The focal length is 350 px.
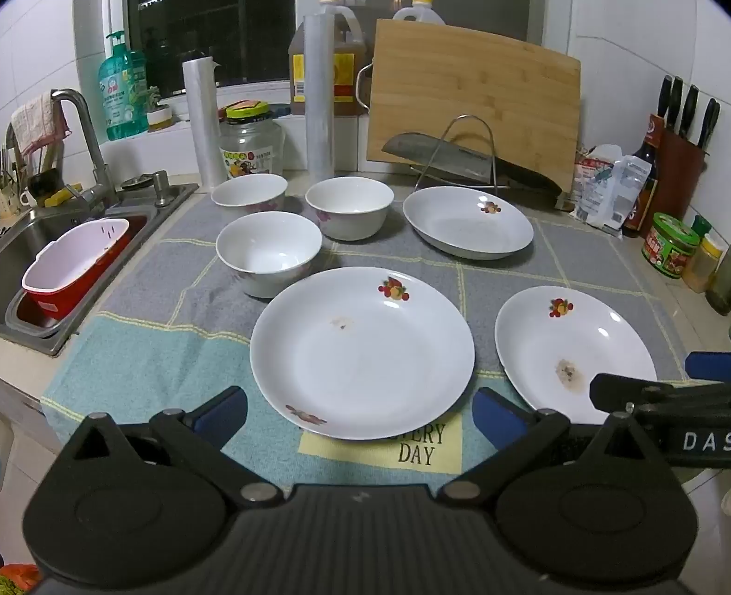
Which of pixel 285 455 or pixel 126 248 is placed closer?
pixel 285 455

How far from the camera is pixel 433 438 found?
242 millimetres

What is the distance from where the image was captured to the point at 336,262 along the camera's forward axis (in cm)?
40.2

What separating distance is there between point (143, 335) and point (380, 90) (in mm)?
477

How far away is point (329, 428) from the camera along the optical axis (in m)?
0.226

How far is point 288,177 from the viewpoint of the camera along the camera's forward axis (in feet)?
1.973

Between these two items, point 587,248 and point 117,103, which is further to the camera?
point 117,103

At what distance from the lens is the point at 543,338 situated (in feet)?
1.028

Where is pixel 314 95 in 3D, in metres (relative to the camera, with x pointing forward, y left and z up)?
(0.466, 0.078, 0.313)

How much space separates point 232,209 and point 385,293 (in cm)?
22.7

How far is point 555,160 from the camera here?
0.485m

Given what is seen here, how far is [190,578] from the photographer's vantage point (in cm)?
3.3

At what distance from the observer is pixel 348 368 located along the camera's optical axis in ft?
0.938

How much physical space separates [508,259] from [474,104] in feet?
0.853

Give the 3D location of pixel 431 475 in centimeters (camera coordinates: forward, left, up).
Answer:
(22.0, -4.7, -12.6)

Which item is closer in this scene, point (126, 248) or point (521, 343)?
point (521, 343)

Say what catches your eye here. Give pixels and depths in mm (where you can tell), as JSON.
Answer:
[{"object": "sink", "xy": [22, 238]}, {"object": "grey-and-teal mat", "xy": [147, 340], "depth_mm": 301}, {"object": "cleaver", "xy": [462, 161], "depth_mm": 499}, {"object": "cutting board", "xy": [471, 94], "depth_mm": 461}, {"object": "red-and-white basket", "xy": [75, 270]}]

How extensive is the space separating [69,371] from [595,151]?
860 mm
